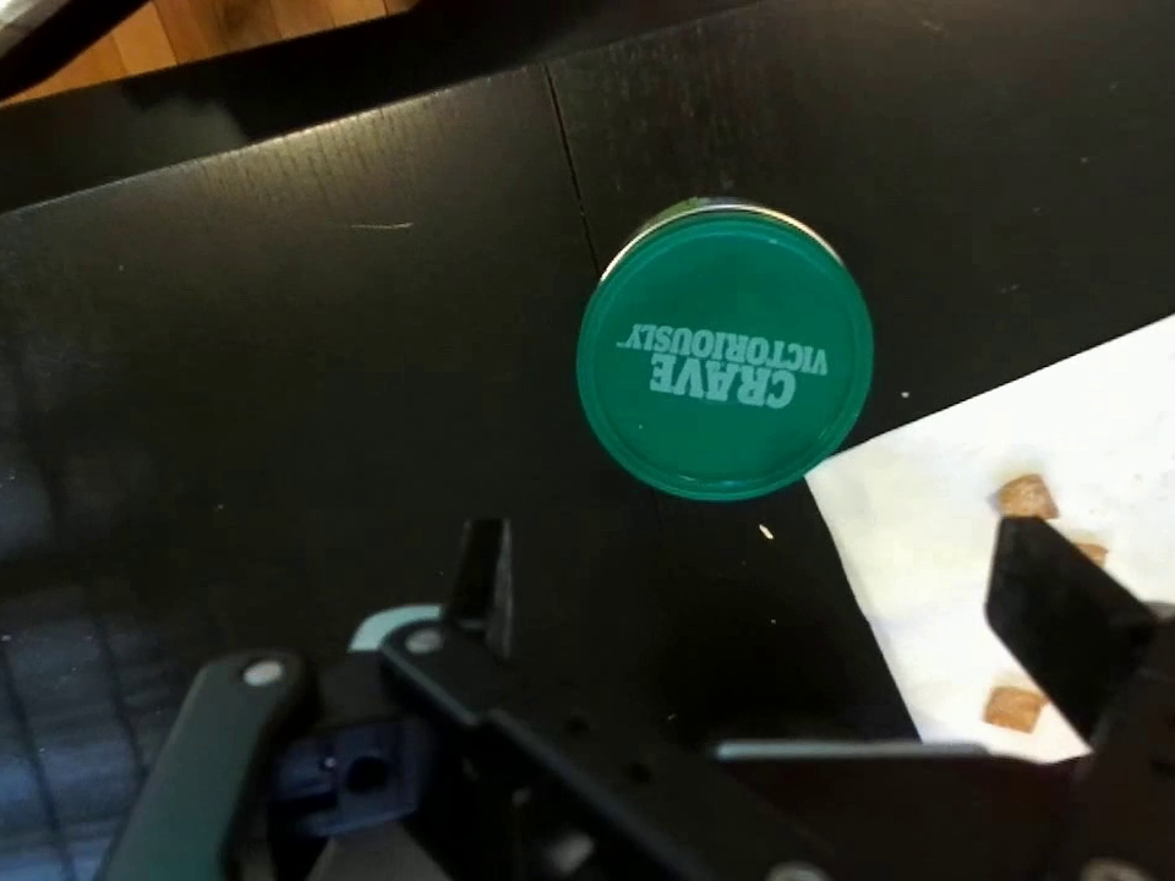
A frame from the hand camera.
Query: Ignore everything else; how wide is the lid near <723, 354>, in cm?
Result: Roughly 9 centimetres.
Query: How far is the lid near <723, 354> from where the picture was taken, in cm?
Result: Roughly 27 centimetres.
